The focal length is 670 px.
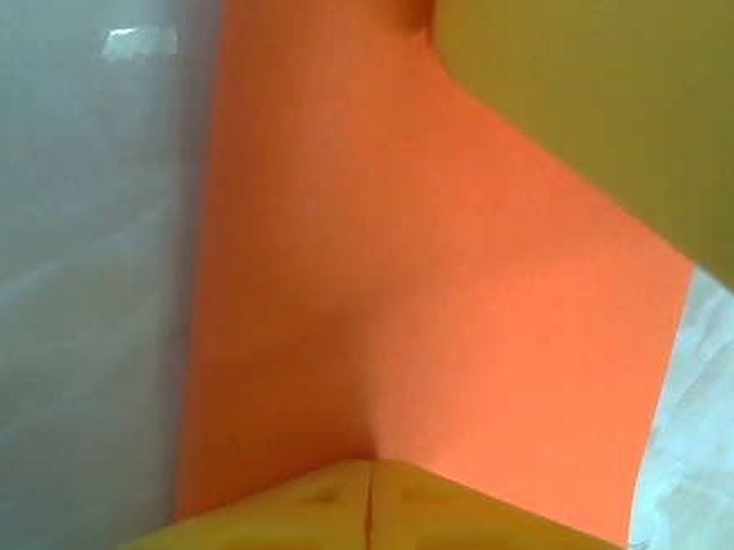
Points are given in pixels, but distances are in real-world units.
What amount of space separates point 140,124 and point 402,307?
0.131 ft

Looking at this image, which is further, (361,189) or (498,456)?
(498,456)

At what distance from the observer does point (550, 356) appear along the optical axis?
10.5cm

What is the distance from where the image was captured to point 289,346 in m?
0.078

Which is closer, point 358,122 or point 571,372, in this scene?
point 358,122

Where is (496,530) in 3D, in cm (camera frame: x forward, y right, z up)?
(7.1, 1.4, -2.7)

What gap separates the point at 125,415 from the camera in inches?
2.77

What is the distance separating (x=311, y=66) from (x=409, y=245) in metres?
0.026

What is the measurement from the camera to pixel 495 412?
0.337ft

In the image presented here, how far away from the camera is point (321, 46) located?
0.220 feet

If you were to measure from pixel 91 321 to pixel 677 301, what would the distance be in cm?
9.7

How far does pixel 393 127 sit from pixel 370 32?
0.011 m

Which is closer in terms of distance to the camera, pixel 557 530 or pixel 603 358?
pixel 557 530

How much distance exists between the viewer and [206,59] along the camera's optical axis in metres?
0.062

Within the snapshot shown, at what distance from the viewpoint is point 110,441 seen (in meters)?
0.071

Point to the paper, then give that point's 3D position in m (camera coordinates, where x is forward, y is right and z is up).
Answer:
(409,260), at (0.083, 0.005, 0.002)

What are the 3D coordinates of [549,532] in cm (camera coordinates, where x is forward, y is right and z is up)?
(7.0, 1.9, -2.7)

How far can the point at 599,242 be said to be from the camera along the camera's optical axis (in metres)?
0.101
